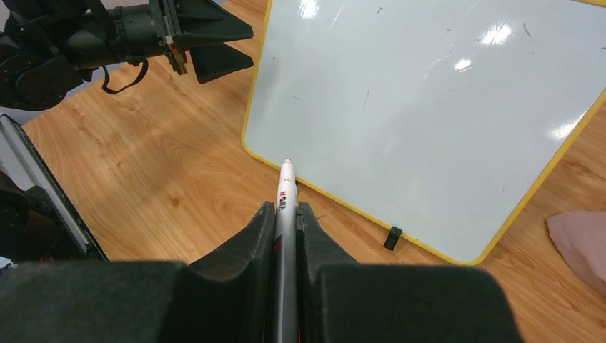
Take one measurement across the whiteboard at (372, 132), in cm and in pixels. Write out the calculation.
Actual size: about 37.4 cm
Opposite edges: (243, 132), (578, 132)
Apparent size = 578 - 243 = 335 px
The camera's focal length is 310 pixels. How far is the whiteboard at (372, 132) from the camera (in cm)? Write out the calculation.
Distance = focal length * actual size / apparent size = 310 * 37.4 / 335 = 34.6 cm
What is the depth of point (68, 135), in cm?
53.7
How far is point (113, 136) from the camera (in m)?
0.530
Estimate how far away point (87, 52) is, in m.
0.323
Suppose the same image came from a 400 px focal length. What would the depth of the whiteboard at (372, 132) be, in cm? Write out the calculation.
Distance = focal length * actual size / apparent size = 400 * 37.4 / 335 = 44.7 cm
